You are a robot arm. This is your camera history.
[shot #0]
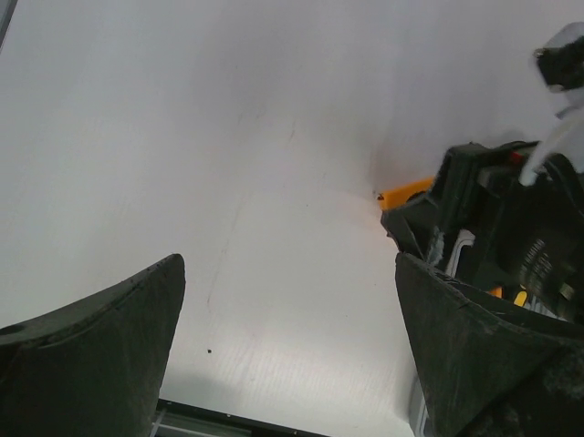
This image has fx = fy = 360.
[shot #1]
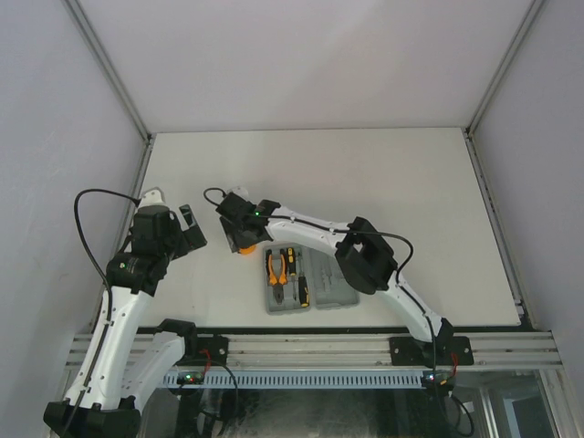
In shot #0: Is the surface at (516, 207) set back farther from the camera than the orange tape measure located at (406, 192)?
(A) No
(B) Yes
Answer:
A
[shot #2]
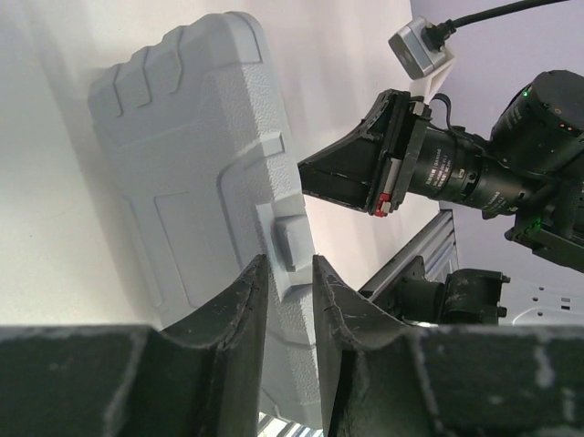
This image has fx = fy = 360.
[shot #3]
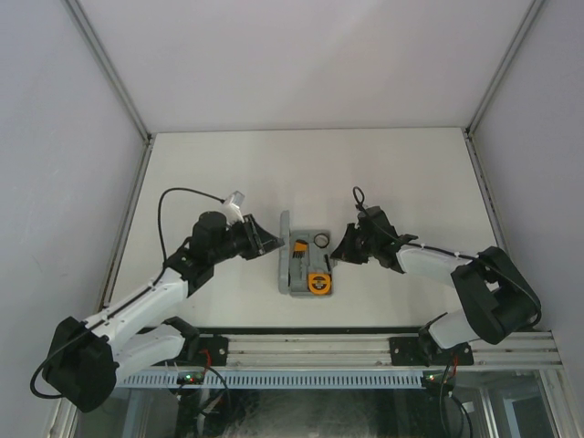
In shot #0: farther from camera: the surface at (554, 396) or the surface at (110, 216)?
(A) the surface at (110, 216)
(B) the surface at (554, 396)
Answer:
A
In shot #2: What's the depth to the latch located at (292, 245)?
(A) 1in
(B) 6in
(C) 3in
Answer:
B
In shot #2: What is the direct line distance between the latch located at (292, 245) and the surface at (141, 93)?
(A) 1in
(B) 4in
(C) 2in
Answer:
B
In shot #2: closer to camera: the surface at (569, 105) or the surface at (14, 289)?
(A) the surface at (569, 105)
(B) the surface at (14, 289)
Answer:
B
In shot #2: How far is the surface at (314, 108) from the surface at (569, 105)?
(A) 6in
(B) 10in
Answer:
B
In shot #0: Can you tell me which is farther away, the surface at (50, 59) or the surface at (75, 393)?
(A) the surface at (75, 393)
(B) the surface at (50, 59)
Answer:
B
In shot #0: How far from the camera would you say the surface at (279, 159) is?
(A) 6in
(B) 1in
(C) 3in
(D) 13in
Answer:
D
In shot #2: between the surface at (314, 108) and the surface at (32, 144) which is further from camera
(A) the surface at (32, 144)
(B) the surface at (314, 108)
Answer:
B
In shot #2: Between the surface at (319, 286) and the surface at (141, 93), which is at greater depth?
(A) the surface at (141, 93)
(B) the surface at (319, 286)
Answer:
A
